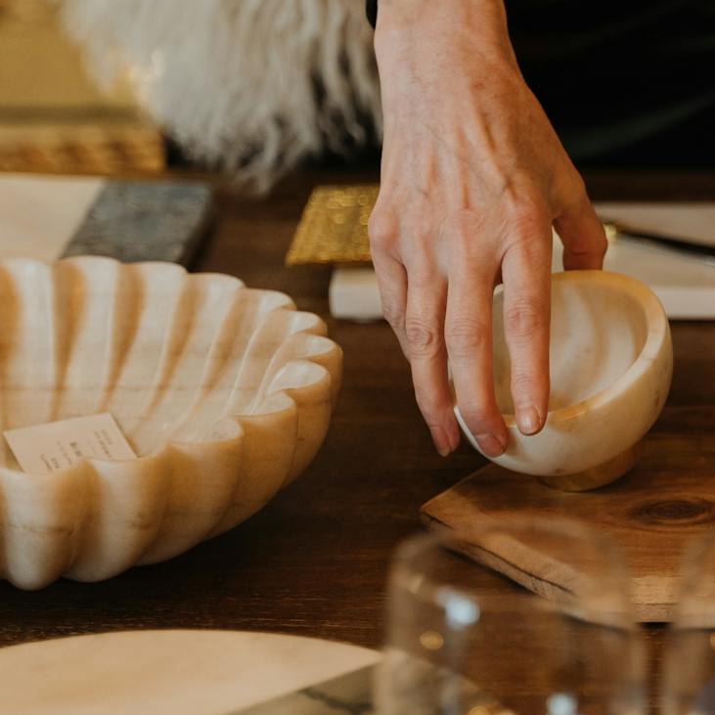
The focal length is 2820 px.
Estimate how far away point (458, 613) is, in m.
0.903
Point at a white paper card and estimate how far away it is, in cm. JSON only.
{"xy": [68, 443], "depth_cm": 127.4}
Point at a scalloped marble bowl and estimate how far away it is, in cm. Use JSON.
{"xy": [46, 366], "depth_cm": 132.1}
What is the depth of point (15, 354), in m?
1.325
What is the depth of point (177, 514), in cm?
114.5
